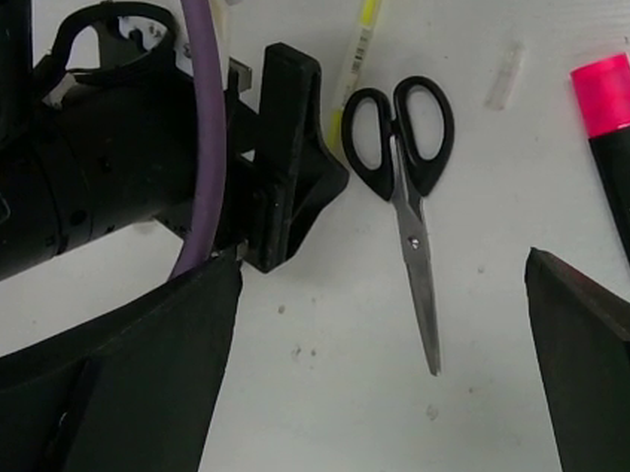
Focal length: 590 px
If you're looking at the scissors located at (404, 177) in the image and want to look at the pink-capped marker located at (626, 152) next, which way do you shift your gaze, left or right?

Right.

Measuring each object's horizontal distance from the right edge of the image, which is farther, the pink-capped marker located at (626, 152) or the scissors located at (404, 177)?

The scissors.

